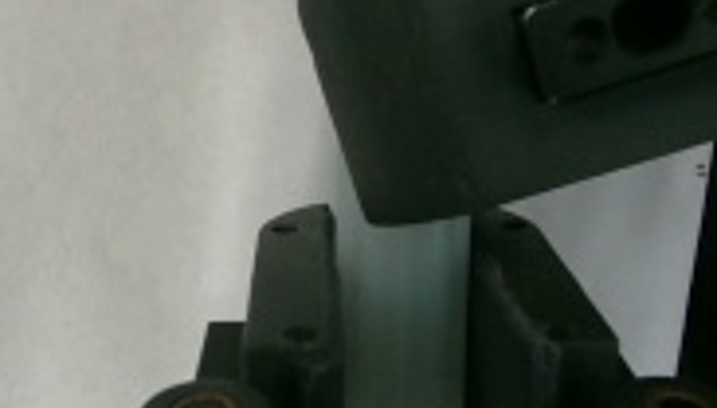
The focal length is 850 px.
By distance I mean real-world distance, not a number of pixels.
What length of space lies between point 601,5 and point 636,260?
0.397 ft

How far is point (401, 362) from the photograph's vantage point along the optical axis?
0.291ft

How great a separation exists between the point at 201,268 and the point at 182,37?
0.043 meters

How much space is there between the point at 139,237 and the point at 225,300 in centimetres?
1.9

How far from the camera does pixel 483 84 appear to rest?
0.072 metres

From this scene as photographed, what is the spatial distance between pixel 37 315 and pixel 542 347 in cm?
10.2

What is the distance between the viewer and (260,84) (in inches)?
6.27

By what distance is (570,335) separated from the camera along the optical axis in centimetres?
7.6

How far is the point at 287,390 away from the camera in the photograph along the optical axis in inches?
2.91

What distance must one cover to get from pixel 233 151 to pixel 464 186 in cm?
9.0

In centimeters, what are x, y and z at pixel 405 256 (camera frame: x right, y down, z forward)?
(0.5, 0.5, 8.8)

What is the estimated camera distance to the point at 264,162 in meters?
0.159

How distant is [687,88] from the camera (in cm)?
7.1

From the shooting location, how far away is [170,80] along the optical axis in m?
0.155

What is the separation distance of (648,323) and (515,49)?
0.408ft

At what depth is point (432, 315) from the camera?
89 millimetres

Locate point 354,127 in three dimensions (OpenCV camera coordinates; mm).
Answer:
(0, -7, 77)

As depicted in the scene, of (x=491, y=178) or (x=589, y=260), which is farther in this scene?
(x=589, y=260)

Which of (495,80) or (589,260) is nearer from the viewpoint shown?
(495,80)

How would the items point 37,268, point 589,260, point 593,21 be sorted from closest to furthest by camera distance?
1. point 593,21
2. point 37,268
3. point 589,260

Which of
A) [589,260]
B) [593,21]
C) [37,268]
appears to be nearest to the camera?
[593,21]

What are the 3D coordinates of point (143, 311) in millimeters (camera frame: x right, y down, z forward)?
(-39, 19, 151)

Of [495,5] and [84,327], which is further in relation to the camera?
[84,327]
